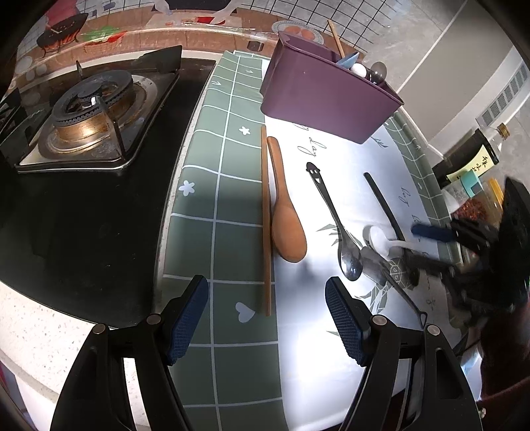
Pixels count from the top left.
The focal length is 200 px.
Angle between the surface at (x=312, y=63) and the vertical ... 4 deg
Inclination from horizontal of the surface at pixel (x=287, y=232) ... 15 deg
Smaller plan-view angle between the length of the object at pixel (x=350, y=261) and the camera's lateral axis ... 77 deg
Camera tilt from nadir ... 33 deg
